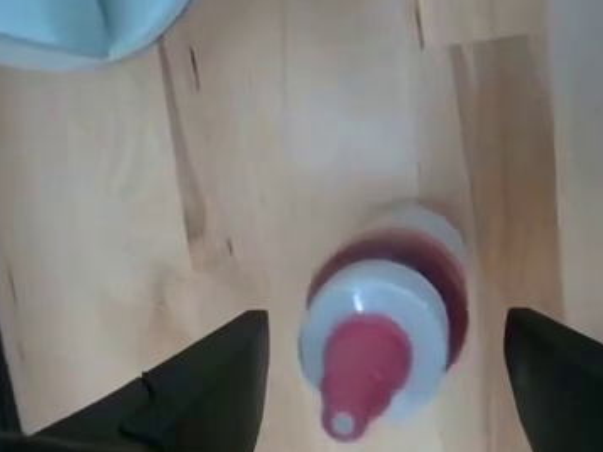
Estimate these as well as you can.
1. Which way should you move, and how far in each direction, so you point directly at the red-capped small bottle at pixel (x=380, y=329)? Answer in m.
Left 0.003 m, up 0.008 m.
